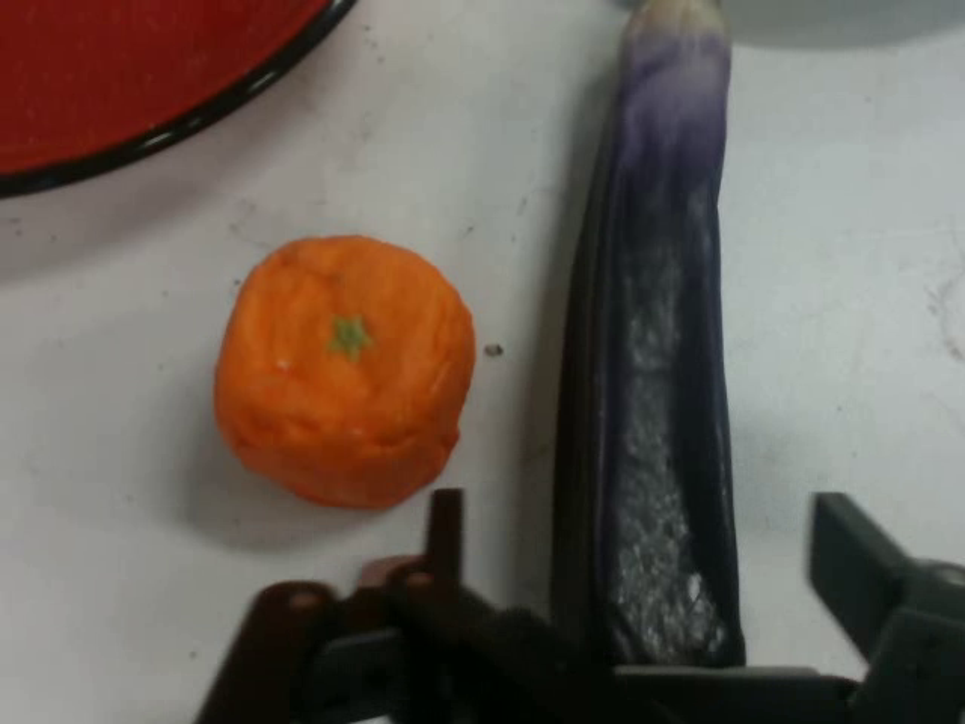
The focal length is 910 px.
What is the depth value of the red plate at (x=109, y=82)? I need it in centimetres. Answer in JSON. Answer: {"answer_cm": 25}
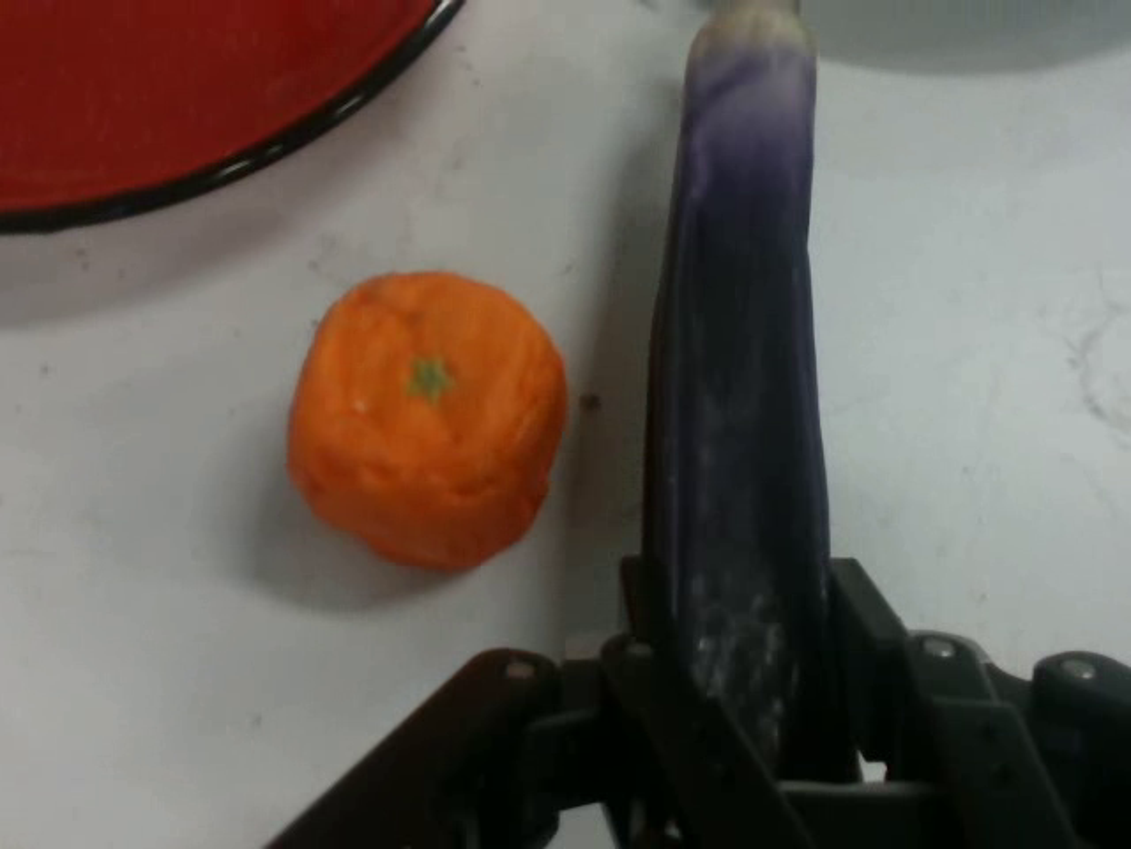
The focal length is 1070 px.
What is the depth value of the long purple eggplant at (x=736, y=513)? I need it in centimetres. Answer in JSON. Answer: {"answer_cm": 18}
